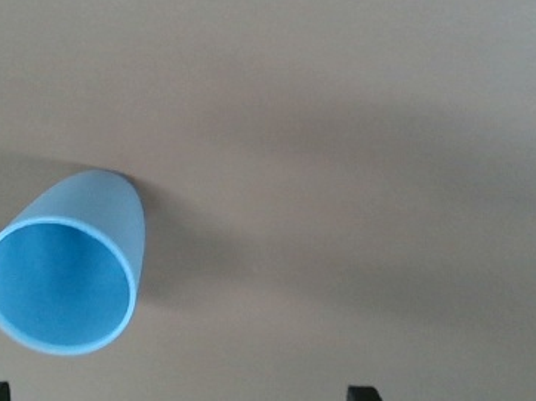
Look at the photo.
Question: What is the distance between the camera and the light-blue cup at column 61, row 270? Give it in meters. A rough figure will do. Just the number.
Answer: 0.35

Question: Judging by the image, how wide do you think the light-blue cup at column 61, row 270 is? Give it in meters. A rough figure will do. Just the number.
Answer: 0.10

